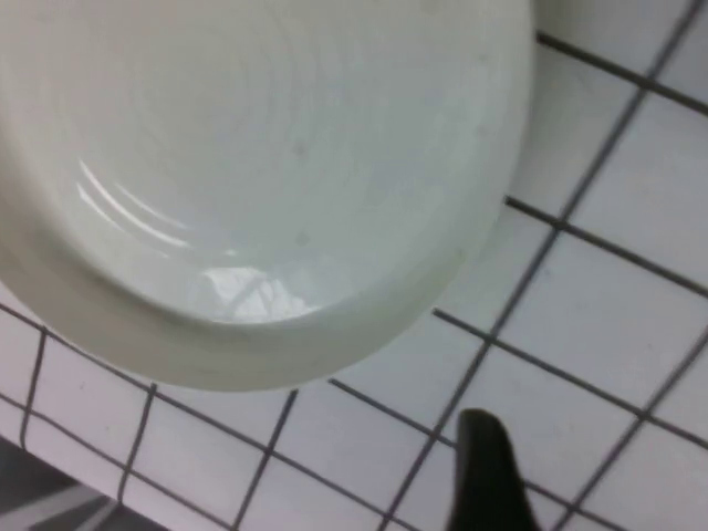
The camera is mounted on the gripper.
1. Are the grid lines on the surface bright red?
No, they're dark grey.
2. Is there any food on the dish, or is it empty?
The dish is empty.
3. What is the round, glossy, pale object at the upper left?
It is a plate or shallow dish.
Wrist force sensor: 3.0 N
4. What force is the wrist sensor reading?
The wrist force sensor reads 3.0 N.
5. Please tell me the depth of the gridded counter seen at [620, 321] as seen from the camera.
About 22.9 cm.
